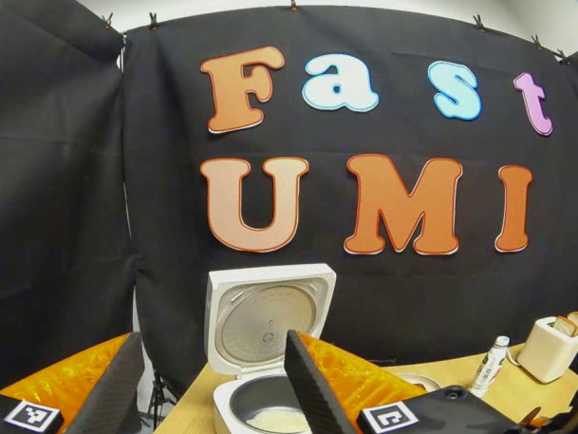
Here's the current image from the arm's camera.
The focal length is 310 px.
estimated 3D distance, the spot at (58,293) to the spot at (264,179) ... 681 mm
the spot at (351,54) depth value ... 863 mm
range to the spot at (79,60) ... 652 mm
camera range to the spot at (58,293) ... 571 mm
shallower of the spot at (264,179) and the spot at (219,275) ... The spot at (219,275)
